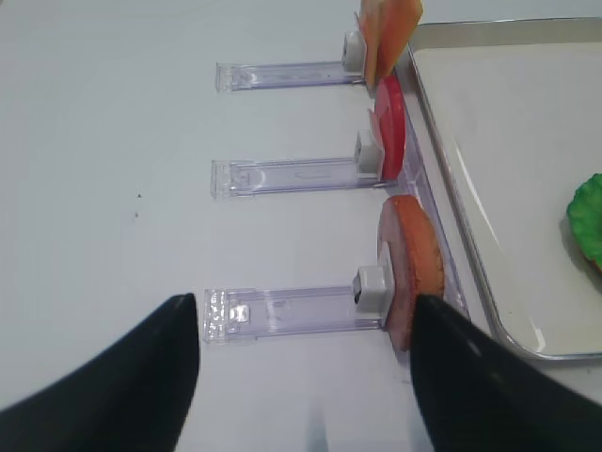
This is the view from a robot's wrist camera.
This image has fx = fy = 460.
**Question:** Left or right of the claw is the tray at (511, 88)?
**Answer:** Right, no doubt.

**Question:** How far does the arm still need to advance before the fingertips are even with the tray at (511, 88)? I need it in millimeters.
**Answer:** The tray at (511, 88) is 361 mm ahead.

